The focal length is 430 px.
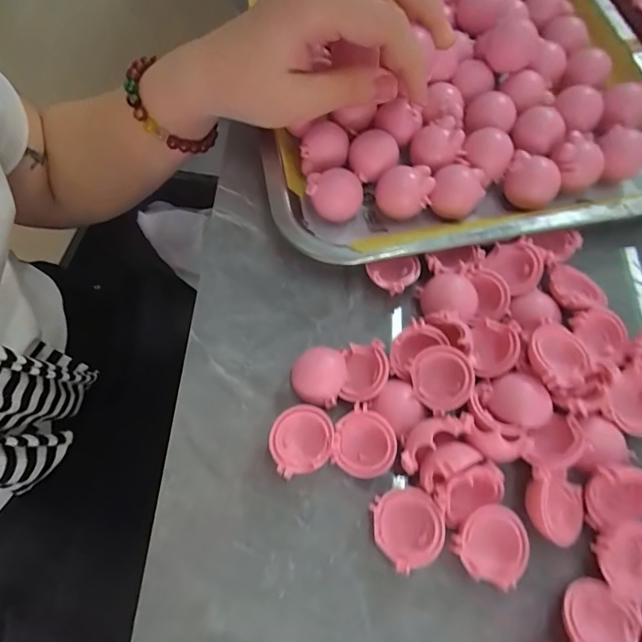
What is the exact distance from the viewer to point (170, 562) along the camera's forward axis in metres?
0.189

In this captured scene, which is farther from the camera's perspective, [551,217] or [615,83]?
[615,83]

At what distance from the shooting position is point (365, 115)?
251 millimetres

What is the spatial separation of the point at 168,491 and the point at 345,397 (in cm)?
9.4

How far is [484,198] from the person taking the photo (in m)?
0.254

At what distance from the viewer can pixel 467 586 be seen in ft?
0.608

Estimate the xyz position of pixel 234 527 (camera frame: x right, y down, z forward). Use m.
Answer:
(-0.039, 0.094, 0.194)

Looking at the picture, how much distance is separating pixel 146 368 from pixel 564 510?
35.7cm

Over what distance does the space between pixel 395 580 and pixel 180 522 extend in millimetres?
100

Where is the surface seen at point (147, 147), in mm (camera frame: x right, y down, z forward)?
(-111, -111, 274)

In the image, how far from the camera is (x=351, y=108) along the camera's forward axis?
23.9cm

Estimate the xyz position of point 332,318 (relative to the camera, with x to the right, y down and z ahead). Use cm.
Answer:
(0.6, -0.1, 23.5)

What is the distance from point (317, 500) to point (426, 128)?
21.5 centimetres

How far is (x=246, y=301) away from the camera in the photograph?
24.0cm

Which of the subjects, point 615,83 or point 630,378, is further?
point 615,83

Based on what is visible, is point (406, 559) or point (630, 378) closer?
point (406, 559)

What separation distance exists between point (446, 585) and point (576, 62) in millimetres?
322

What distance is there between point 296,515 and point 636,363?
17.8cm

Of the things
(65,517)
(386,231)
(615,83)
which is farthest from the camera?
(65,517)

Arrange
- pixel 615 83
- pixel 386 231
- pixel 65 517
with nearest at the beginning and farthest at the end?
pixel 386 231 → pixel 615 83 → pixel 65 517

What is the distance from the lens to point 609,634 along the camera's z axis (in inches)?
6.67

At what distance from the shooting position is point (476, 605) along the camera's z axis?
182mm

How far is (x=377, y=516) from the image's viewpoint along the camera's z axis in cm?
18.7
